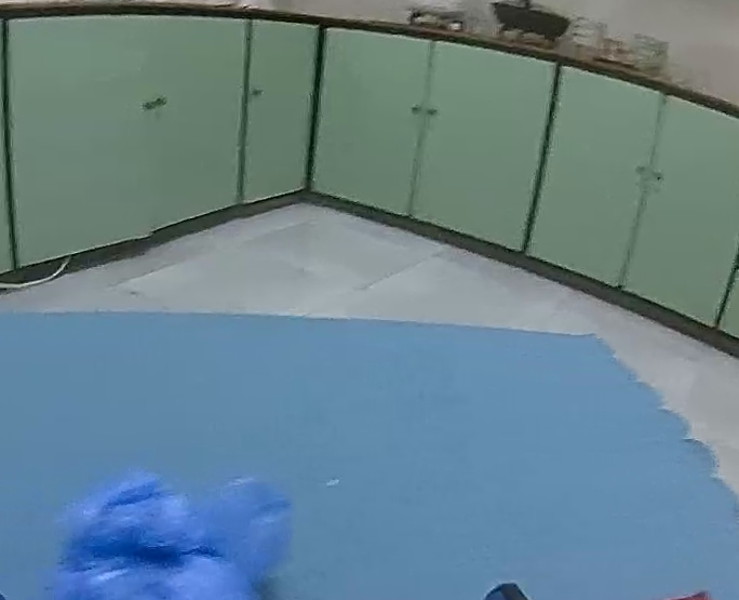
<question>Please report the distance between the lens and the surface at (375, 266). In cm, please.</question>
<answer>215.5 cm</answer>
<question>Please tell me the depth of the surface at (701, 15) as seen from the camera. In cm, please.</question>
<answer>222.5 cm</answer>
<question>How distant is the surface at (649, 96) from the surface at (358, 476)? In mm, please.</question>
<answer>2052 mm</answer>
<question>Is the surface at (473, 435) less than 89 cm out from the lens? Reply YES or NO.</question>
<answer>YES</answer>
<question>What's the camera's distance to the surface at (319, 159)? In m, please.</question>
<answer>2.696 m</answer>
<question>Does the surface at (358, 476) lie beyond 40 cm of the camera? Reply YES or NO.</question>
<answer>NO</answer>
